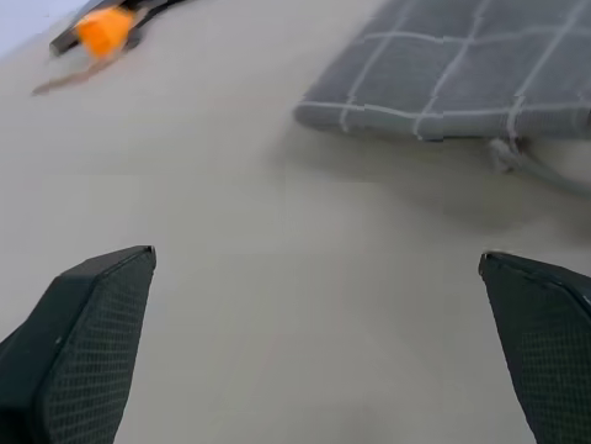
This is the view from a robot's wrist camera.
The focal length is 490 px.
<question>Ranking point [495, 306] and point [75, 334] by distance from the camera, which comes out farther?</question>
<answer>point [495, 306]</answer>
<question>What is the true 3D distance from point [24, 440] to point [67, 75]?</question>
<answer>about 46.9 cm</answer>
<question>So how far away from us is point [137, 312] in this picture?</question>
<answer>about 9.0 cm</answer>
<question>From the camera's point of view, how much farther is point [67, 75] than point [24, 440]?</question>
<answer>about 39.9 cm</answer>
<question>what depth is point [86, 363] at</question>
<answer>about 6.6 cm</answer>
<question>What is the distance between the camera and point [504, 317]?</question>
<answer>about 9.4 cm</answer>
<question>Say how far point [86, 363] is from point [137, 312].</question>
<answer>about 2.4 cm</answer>
